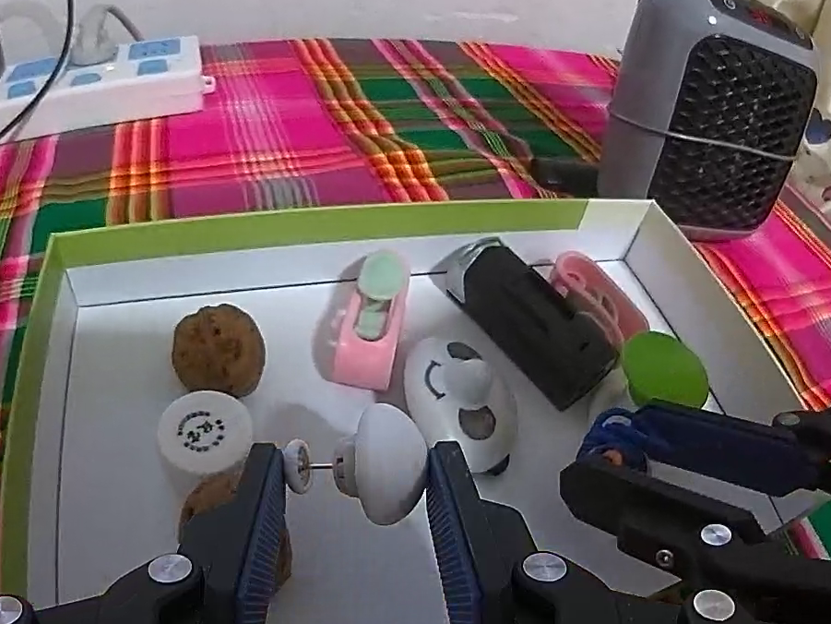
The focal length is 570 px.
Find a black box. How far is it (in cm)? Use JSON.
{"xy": [533, 323], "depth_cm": 18.5}
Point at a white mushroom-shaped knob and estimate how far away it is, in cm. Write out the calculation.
Location: (386, 461)
Endpoints: (358, 423), (415, 506)
Size in the image = sqrt((415 - 358)^2 + (506 - 423)^2) = 101 px
Real size: about 2.0 cm
Distance = focal length * real size / size in the image = 570 * 2.0 / 101 = 11.3 cm
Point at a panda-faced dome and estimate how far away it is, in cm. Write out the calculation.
Location: (461, 393)
Endpoints: (406, 358), (514, 444)
Size in the image = sqrt((514 - 406)^2 + (444 - 358)^2) = 138 px
Real size: about 4.1 cm
Distance = focal length * real size / size in the image = 570 * 4.1 / 138 = 16.9 cm
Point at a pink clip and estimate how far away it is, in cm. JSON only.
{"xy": [369, 323], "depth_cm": 17.7}
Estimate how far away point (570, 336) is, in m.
0.179
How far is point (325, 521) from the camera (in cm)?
15.0
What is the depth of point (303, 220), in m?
0.189
